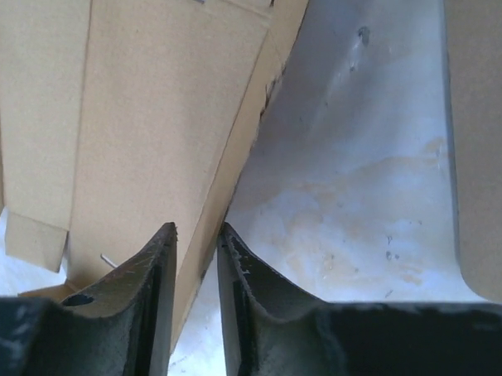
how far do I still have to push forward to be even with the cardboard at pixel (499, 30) 0.4 in.
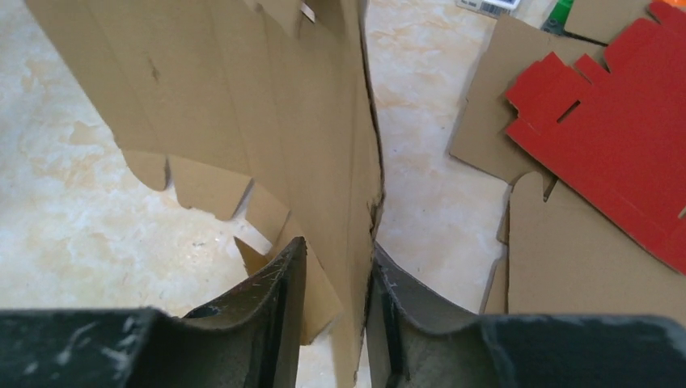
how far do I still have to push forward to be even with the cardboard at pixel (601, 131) 6.5 in.
